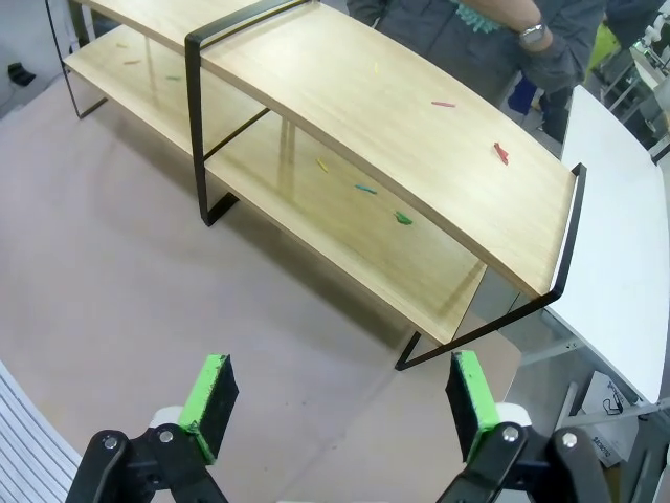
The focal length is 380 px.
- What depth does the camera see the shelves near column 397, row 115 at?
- Roughly 13 inches.
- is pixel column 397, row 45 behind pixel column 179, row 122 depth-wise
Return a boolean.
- false
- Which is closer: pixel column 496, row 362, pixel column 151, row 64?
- The closer one is pixel column 151, row 64.
